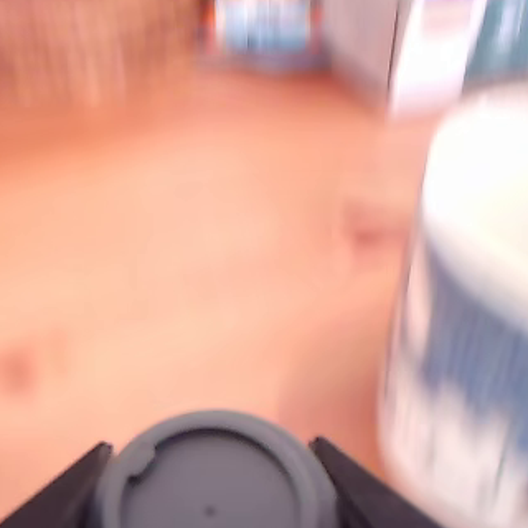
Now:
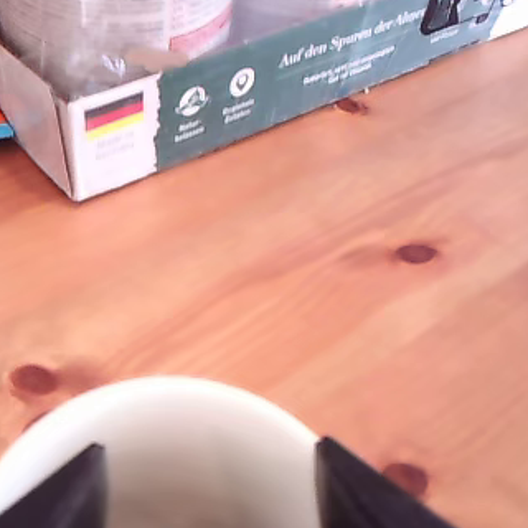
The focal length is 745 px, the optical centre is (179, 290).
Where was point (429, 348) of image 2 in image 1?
out of view
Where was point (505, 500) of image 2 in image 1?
out of view
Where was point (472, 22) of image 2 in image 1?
out of view
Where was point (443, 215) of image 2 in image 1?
out of view
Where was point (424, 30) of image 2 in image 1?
out of view
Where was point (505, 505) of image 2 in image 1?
out of view
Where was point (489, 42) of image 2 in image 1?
out of view
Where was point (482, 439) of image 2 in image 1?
out of view
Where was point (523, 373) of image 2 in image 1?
out of view
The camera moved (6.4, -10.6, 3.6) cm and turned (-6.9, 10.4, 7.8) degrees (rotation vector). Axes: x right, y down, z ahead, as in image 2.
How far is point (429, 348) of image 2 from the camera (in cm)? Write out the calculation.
Match in image 1: out of view, so can't triangulate
Depth ~ 28.0 cm
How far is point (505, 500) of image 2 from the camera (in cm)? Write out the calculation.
Match in image 1: out of view, so can't triangulate
Depth ~ 24.1 cm
